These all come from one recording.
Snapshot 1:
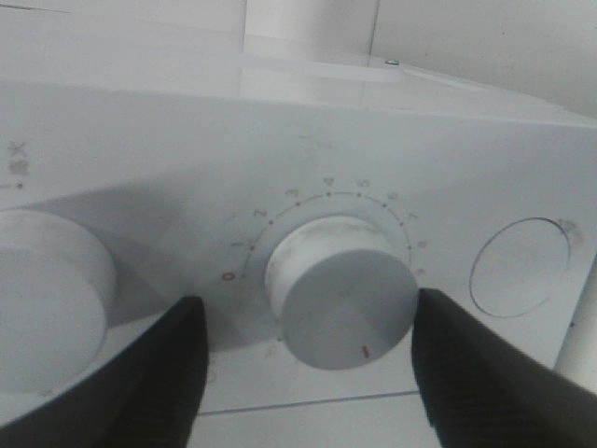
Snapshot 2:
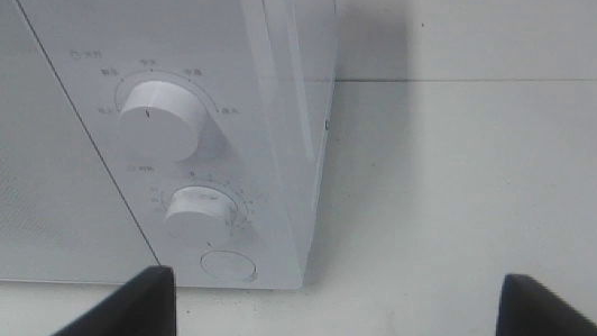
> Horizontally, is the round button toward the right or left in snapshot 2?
left
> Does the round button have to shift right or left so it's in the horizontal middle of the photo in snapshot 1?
left
